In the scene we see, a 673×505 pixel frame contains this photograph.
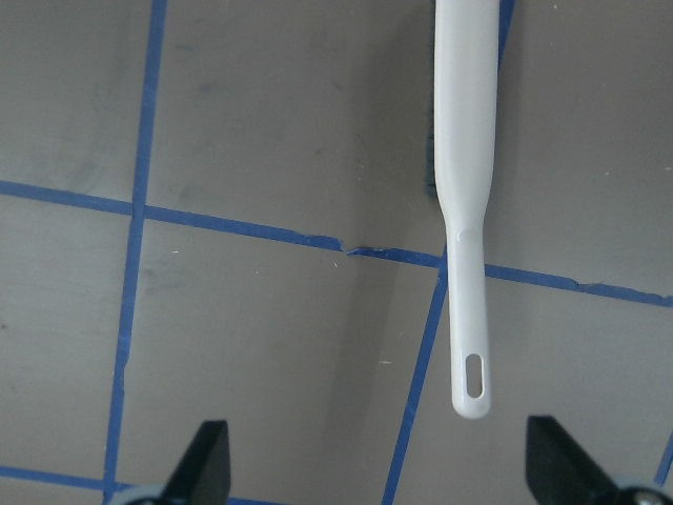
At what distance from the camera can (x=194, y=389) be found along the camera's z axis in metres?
0.398

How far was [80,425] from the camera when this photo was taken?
0.401m

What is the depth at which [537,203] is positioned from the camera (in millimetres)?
376

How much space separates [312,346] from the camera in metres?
0.395

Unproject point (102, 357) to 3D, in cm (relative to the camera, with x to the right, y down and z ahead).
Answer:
(-19.2, 8.6, 38.9)

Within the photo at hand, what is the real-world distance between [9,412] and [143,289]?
0.517 feet

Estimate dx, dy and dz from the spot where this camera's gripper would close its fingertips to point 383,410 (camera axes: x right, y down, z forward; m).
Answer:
(0.024, 0.076, 0.251)

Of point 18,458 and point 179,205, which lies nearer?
point 179,205

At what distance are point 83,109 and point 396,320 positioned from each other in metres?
0.282

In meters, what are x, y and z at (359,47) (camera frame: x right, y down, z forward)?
(0.012, -0.143, 0.346)

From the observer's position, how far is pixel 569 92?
35.8 cm

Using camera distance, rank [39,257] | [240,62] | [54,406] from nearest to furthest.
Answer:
[240,62] < [39,257] < [54,406]

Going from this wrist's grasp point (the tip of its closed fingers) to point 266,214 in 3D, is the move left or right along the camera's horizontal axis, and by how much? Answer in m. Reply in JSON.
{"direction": "left", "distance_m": 0.069}

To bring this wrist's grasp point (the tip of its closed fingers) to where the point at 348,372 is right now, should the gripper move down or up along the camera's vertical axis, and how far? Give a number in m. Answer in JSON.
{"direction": "down", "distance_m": 0.042}

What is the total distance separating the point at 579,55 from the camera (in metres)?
0.352

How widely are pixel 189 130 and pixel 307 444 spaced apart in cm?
27.2

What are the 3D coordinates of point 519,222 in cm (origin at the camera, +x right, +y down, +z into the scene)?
(13.8, -2.1, 37.9)

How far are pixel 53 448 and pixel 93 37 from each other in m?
0.329

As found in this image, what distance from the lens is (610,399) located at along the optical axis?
16.43 inches

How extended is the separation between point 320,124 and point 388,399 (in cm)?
23.0

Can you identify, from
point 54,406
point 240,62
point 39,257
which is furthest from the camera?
point 54,406

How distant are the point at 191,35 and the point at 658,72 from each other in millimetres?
340

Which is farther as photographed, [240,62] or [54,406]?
[54,406]

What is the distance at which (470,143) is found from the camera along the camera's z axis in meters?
0.312

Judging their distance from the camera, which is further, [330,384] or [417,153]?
[330,384]

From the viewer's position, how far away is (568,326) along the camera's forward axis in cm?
40.1

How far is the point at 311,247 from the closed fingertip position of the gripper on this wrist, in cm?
22.8
